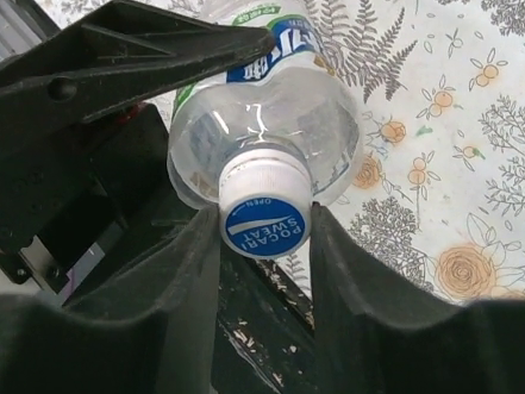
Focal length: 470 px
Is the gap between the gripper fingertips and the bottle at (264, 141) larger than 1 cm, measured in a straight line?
yes
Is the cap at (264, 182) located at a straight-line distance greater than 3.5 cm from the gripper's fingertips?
no
